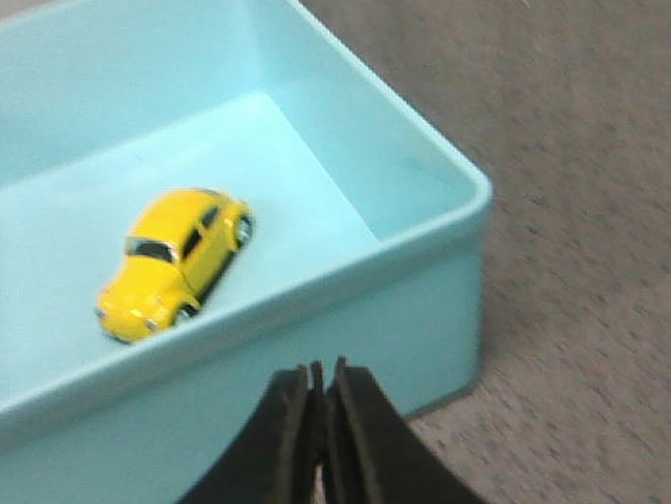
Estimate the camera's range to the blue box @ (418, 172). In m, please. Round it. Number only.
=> 0.28
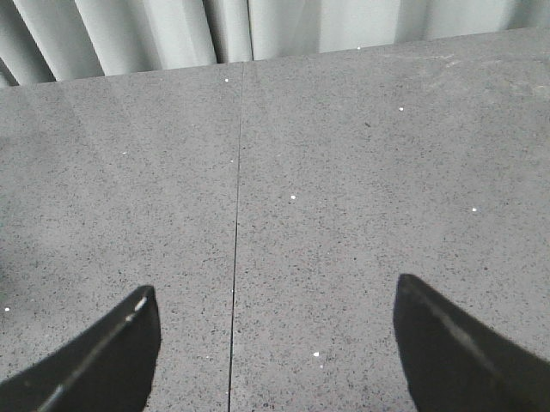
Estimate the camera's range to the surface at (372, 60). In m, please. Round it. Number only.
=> 0.64
